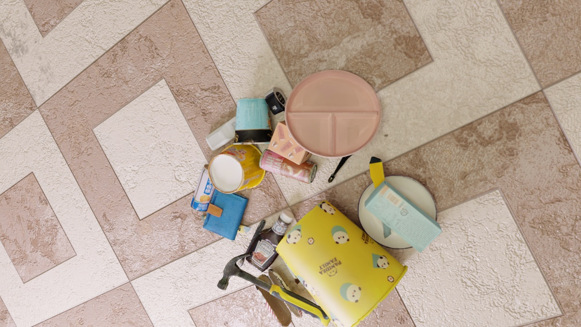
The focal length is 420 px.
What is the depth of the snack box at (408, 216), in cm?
98.2
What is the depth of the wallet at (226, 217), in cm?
120.9
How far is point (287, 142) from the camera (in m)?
1.03
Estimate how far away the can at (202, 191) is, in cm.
121.3
